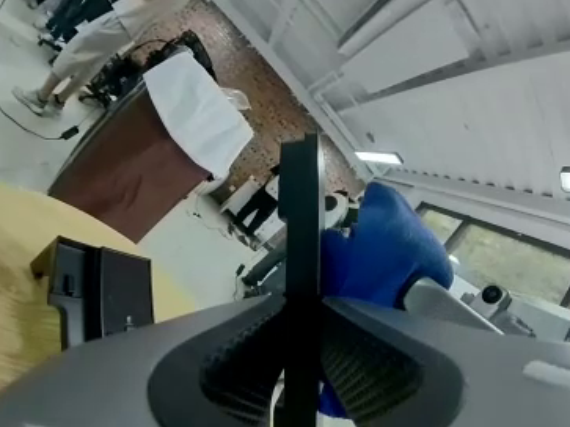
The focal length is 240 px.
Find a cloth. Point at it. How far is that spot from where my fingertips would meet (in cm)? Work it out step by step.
Where the fingertips would meet: at (314, 292), depth ≈ 11.0 cm
Cloth: at (198, 115), depth ≈ 74.4 cm
Ahead = object depth - fingertip depth = 74.4 - 11.0 = 63.4 cm
Right of the fingertips ≈ -34.3 cm
Down from the fingertips ≈ -28.4 cm
Straight-line distance = sqrt(ahead^2 + right^2 + down^2) = sqrt(63.4^2 + (-34.3)^2 + (-28.4)^2) = 77.5 cm
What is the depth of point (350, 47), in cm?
244.6
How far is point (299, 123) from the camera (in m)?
4.59
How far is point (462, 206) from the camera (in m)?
3.02
